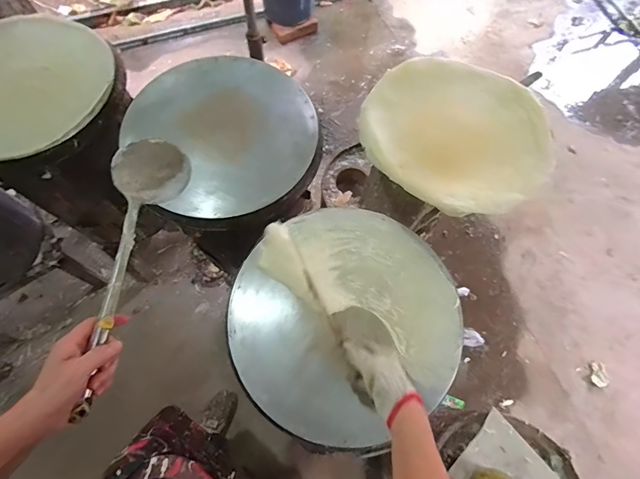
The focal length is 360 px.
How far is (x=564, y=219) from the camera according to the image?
1.662 metres

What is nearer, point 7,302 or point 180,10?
point 7,302

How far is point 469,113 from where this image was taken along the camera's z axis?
0.758 m

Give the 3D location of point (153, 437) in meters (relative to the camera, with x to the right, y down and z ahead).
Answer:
(-0.292, 0.348, 0.637)

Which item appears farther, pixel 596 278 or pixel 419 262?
pixel 596 278

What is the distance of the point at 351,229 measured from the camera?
67.5 cm

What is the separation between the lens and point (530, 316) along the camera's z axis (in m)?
1.487

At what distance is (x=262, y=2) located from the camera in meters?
2.021

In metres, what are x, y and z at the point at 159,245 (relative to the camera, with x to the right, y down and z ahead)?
(-0.657, 0.025, 1.489)

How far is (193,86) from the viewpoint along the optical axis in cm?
77.3

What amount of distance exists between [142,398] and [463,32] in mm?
2468

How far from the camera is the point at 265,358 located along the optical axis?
59.2cm

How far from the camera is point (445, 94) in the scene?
2.508 feet

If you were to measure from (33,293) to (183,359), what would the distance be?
26.30 inches

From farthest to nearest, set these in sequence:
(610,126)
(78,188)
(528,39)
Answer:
(528,39) → (610,126) → (78,188)

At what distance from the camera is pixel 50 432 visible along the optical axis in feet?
1.238

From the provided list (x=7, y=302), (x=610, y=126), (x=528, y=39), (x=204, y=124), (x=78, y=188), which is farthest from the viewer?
(x=528, y=39)

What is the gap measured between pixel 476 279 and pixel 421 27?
1.502 metres

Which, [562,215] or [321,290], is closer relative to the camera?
[321,290]

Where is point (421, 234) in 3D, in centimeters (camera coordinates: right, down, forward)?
(31.2, -1.4, 111.5)

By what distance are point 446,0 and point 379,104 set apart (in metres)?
1.926

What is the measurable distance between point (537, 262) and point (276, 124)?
52.08 inches

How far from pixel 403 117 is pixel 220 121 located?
0.381 metres
